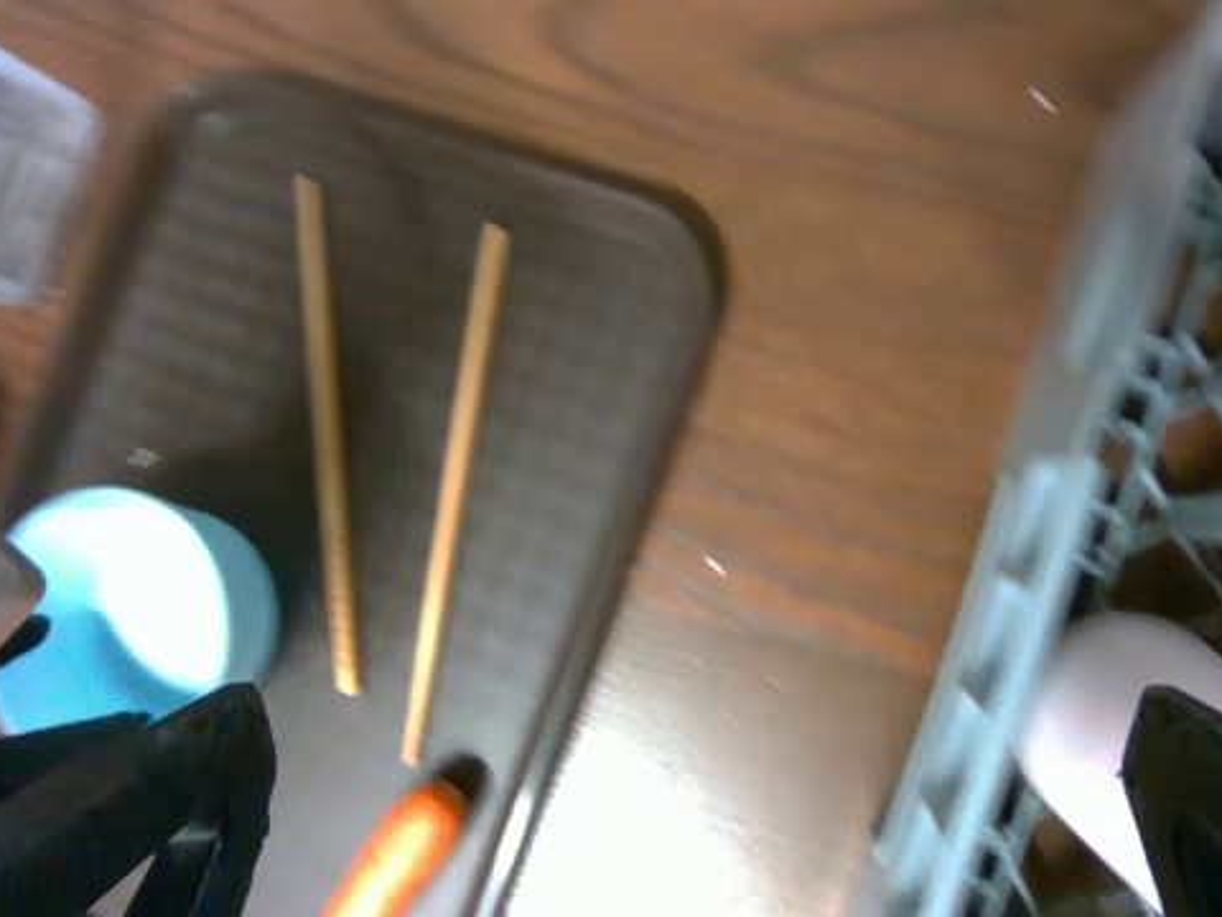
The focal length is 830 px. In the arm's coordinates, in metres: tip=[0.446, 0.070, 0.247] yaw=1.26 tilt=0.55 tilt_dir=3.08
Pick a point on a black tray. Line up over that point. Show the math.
Black tray: pixel (176, 390)
Where the gripper would land: (805, 603)
Offset right in the picture ≈ -0.302 m
Offset up in the picture ≈ 0.097 m
Picture right, in the arm's axes = (cos(yaw), sin(yaw)) = (cos(1.26), sin(1.26)) = (0.306, 0.952)
Picture up, in the arm's axes = (-sin(yaw), cos(yaw)) = (-0.952, 0.306)
Move = offset right · picture right + offset up · picture up = -0.302 · (0.306, 0.952) + 0.097 · (-0.952, 0.306) = (-0.185, -0.258) m
New position = tip + move = (0.446, 0.070) + (-0.185, -0.258) = (0.261, -0.188) m
Distance to move = √((-0.185)² + (-0.258)²) = 0.317 m
Lined up already (within 0.02 m)? 0.317 ≥ 0.02, so no
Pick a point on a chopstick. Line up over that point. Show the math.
Chopstick: pixel (495, 240)
Where the gripper would land: (805, 603)
Offset right in the picture ≈ -0.139 m
Offset up in the picture ≈ 0.161 m
Picture right, in the arm's axes = (cos(yaw), sin(yaw)) = (cos(1.26), sin(1.26)) = (0.306, 0.952)
Picture up, in the arm's axes = (-sin(yaw), cos(yaw)) = (-0.952, 0.306)
Move = offset right · picture right + offset up · picture up = -0.139 · (0.306, 0.952) + 0.161 · (-0.952, 0.306) = (-0.196, -0.083) m
New position = tip + move = (0.446, 0.070) + (-0.196, -0.083) = (0.250, -0.013) m
Distance to move = √((-0.196)² + (-0.083)²) = 0.213 m
Lined up already (within 0.02 m)? 0.213 ≥ 0.02, so no
